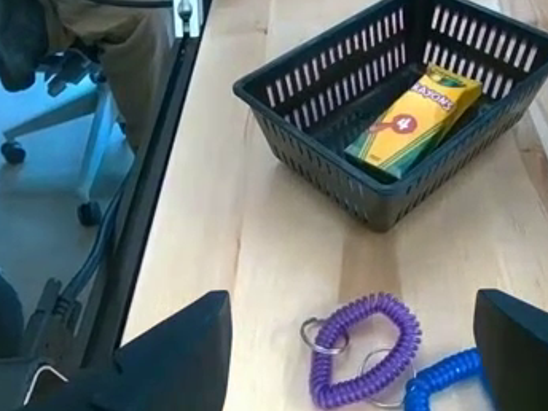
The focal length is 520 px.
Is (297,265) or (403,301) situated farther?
(297,265)

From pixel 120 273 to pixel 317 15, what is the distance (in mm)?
269

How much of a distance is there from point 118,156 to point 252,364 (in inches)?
55.81

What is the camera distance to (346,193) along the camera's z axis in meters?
0.258

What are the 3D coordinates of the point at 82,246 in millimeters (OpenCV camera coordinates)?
(-493, 106, 1373)

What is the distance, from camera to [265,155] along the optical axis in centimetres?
32.0

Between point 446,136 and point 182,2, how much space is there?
242 millimetres

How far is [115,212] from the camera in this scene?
0.302m

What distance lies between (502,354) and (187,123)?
0.948 feet

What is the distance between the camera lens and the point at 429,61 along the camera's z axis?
345 mm

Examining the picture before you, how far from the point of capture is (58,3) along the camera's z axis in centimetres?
96.0

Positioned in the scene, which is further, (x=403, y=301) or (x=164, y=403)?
(x=403, y=301)

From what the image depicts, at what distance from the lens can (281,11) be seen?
1.415ft

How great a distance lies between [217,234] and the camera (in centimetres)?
28.3

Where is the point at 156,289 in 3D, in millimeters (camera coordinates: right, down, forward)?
(-58, 42, 264)

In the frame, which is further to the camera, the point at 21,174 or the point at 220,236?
the point at 21,174

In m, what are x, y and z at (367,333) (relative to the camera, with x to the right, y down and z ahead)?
(0.043, 0.059, 0.233)

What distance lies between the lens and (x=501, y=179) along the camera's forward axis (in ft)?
0.936

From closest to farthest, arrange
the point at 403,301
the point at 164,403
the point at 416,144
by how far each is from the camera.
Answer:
the point at 164,403
the point at 403,301
the point at 416,144

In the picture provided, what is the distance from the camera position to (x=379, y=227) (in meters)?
0.261

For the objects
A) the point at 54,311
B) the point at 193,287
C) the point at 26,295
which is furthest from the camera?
the point at 26,295

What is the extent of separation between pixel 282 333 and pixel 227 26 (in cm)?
28.1
